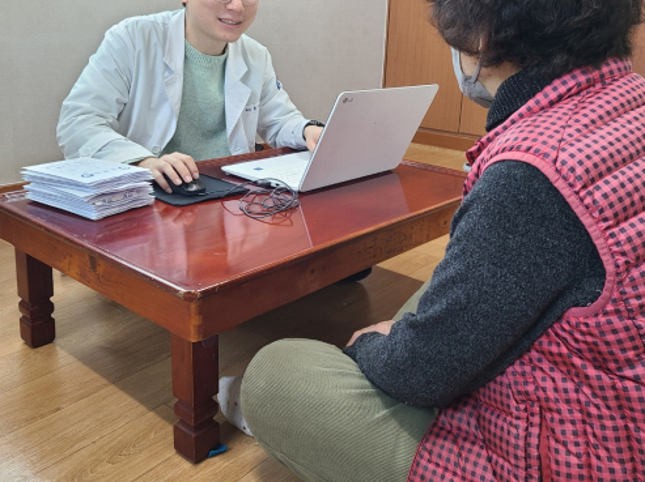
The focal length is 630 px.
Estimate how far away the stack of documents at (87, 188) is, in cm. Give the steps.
Endpoints: (21, 174), (154, 198)
Physical size ≈ 26.6 cm
Size in pixels = √((154 − 21)² + (198 − 174)²) = 135 px
Depth = focal length × physical size ÷ size in pixels = 630 × 26.6 ÷ 135 = 124.1 cm
